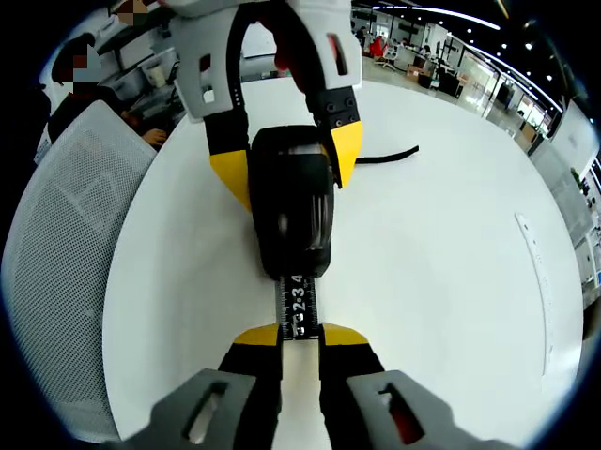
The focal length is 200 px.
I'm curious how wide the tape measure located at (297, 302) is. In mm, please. 24 millimetres
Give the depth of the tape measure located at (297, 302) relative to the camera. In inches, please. 5 inches
